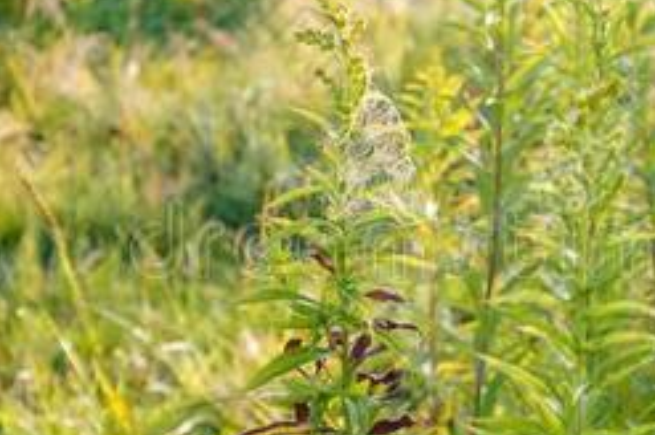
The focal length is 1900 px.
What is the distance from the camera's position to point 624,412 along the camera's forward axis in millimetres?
2840

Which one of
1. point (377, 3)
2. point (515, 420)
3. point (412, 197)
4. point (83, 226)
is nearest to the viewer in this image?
point (515, 420)

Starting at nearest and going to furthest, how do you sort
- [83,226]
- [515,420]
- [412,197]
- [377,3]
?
[515,420], [412,197], [83,226], [377,3]

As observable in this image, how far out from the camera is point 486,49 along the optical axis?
9.10 ft

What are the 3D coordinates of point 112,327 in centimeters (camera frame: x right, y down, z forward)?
(-51, 26, 455)

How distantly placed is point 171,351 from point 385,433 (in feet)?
6.55

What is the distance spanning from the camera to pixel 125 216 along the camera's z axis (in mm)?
4876

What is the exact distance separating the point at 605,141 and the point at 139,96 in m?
3.18

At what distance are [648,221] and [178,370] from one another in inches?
58.9

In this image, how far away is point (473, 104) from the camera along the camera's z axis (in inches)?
110

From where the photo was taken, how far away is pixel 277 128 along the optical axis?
5.16 m

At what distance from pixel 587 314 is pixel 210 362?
2.18 meters

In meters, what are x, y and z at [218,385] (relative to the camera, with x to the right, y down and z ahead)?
(-0.24, 0.37, 4.26)

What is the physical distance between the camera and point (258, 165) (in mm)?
5056

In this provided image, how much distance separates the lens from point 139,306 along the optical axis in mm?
4576

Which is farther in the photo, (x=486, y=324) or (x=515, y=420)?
(x=486, y=324)

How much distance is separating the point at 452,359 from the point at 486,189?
0.84 metres

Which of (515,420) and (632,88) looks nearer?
(515,420)

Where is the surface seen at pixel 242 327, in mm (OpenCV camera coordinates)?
(-196, 255, 4441)

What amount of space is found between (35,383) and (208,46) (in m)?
1.80

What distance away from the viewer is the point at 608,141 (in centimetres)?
229

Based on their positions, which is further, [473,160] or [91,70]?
[91,70]

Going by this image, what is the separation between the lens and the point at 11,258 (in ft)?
15.7
